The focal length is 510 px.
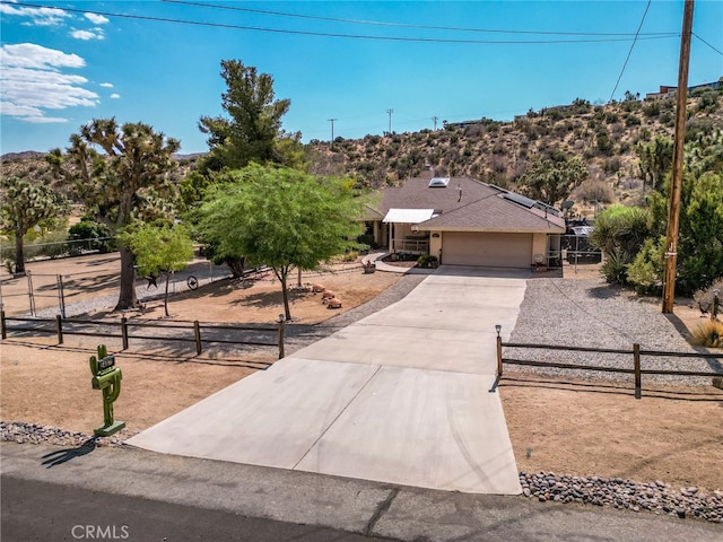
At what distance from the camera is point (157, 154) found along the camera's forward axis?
1959 cm

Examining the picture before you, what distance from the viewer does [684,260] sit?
1788 centimetres

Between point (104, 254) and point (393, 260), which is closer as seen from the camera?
point (393, 260)

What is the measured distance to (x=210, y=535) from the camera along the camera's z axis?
5.54 meters

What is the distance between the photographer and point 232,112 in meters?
28.1

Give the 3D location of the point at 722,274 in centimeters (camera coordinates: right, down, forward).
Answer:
(1216, 13, 1714)

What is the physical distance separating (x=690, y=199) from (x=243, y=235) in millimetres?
15558

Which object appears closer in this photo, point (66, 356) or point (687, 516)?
point (687, 516)

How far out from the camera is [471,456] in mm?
7305

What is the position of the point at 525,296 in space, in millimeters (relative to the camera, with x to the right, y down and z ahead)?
(6343, 981, 19641)

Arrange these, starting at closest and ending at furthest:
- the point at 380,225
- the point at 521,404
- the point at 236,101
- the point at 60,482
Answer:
the point at 60,482, the point at 521,404, the point at 236,101, the point at 380,225

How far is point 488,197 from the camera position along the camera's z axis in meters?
31.1

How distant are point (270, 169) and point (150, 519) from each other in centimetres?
1267

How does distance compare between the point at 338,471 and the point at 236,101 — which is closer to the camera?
the point at 338,471

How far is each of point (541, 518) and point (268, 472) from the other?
3.55m

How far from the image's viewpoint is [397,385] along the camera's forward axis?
1023cm

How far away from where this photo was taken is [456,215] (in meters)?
28.1

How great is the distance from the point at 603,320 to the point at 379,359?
754 centimetres

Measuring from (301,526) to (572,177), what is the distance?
4330cm

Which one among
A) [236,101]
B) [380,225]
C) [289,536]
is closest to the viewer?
[289,536]

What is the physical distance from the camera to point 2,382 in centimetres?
1124

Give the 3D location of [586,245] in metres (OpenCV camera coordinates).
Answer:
(13.13, -1.48, 29.66)

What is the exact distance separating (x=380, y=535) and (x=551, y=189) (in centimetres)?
4180
